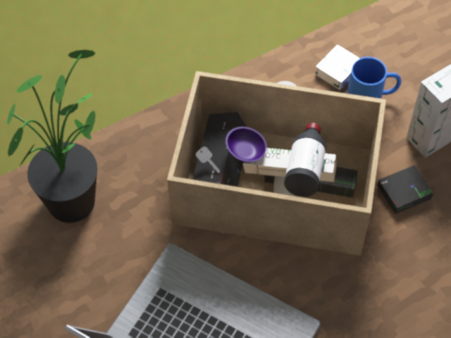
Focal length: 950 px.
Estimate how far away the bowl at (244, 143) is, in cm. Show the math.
Actual size ≈ 8.2 cm
Endpoints: (227, 135), (264, 154)
Apparent size = √((264 − 227)² + (154 − 135)²) = 42 px
Depth = focal length × actual size / apparent size = 950 × 8.2 / 42 = 185.5 cm
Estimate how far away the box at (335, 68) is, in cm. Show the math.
Actual size ≈ 8.5 cm
Endpoints: (327, 82), (346, 51)
Apparent size = √((346 − 327)² + (82 − 51)²) = 36 px
Depth = focal length × actual size / apparent size = 950 × 8.5 / 36 = 224.3 cm
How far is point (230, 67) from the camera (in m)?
3.285
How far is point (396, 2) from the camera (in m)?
2.224
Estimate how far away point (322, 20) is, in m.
3.394
